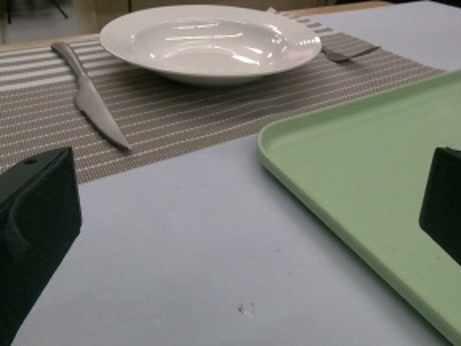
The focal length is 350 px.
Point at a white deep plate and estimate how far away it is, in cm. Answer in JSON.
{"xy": [210, 44], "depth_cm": 38.7}
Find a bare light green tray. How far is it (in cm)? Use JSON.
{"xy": [388, 172], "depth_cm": 22.2}
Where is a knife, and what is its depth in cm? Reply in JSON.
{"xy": [90, 96], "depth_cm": 28.4}
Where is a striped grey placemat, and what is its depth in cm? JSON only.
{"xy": [20, 106], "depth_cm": 27.8}
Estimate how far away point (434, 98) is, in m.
0.308
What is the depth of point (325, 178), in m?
0.214
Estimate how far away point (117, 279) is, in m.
0.157
